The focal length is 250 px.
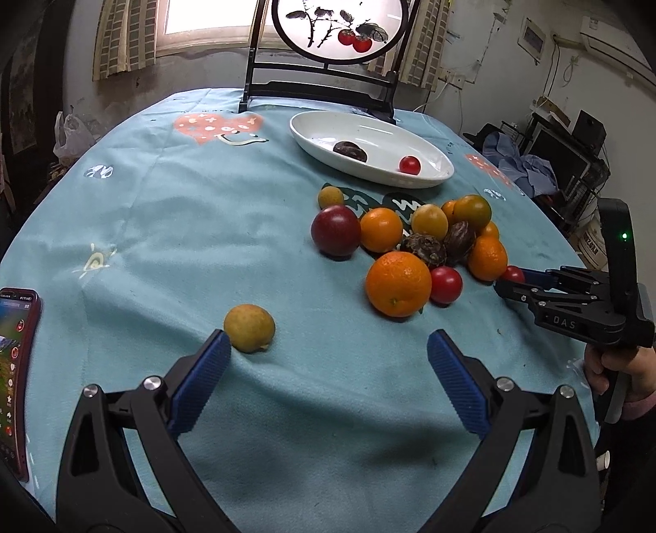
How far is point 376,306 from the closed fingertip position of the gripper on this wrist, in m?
0.046

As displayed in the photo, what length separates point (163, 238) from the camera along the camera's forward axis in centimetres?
17.6

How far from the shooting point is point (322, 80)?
969mm

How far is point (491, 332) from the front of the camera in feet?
0.575

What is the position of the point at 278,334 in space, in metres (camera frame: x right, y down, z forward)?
(-0.030, 0.045, 0.146)

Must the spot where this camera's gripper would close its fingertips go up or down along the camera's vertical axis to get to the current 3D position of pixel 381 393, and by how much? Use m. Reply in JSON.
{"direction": "down", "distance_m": 0.044}

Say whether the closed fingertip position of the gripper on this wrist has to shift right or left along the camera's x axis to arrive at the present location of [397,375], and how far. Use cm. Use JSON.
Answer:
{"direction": "right", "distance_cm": 4.4}

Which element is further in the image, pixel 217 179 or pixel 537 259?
pixel 537 259

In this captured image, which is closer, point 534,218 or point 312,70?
point 534,218

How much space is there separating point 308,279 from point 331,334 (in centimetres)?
4.6

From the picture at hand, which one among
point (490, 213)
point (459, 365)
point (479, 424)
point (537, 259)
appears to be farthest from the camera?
point (537, 259)

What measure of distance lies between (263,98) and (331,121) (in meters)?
0.277

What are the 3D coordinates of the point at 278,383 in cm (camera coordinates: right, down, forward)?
(-2.5, 6.2, 11.4)

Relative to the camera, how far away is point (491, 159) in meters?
1.007

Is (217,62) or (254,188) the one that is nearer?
(254,188)

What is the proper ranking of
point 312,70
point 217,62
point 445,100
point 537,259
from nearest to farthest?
point 537,259
point 312,70
point 217,62
point 445,100

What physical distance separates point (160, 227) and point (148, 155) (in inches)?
6.41

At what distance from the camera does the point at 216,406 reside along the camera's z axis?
10.6cm

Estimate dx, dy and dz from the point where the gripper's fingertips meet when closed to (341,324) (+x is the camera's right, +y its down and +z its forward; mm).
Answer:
(9, 7, 29)

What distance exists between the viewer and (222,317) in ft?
0.474

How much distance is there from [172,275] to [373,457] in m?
0.173

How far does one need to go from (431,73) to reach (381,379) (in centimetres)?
125.2

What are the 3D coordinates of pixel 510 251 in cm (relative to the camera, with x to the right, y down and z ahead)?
(24.0, -1.1, 26.9)

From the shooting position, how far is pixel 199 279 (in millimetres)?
159

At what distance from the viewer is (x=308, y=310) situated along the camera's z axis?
163 mm

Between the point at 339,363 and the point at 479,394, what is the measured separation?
3.57 inches

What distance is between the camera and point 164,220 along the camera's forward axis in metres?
0.188
